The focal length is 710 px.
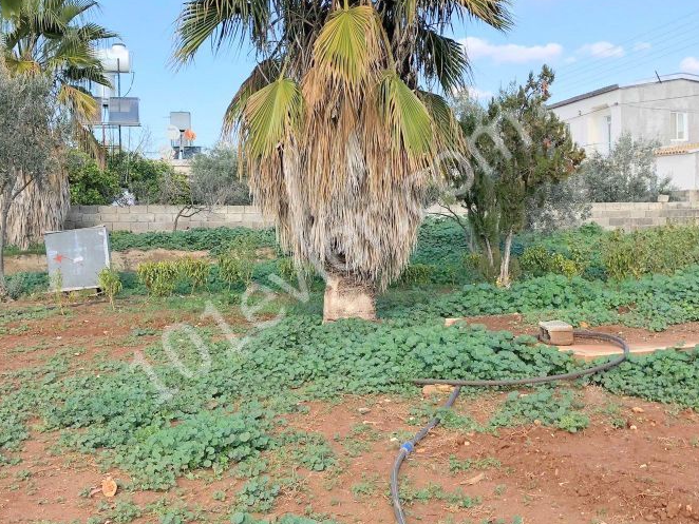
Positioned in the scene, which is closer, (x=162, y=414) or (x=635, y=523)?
(x=635, y=523)

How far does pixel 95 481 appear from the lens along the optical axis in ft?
14.1

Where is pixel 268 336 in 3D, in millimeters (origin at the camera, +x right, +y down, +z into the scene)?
(-835, 772, 7292)

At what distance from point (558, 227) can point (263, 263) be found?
203 inches

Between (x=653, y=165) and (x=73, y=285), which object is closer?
(x=73, y=285)

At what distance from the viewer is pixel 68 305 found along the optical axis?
10174 millimetres

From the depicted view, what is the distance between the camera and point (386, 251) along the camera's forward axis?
7.52 meters

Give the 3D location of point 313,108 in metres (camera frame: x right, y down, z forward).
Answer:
(-0.35, -1.48, 6.78)

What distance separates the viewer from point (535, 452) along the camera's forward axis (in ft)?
14.9

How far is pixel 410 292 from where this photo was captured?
32.7 feet

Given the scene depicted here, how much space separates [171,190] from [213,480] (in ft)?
45.7

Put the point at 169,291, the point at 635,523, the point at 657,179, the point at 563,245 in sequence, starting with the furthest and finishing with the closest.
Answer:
the point at 657,179, the point at 563,245, the point at 169,291, the point at 635,523

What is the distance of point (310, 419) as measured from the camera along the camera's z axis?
524 cm

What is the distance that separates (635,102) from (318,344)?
27.5m

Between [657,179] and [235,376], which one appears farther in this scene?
[657,179]

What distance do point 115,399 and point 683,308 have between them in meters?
5.98

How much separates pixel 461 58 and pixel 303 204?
2.57 metres

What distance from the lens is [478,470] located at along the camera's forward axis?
14.3 ft

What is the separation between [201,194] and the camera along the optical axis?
17685 mm

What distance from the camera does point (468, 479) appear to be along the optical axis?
4251 millimetres

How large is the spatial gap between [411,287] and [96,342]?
4576mm

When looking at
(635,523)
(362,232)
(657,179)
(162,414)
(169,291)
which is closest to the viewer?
(635,523)

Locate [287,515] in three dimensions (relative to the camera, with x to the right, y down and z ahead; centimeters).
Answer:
(-32, 131, 367)
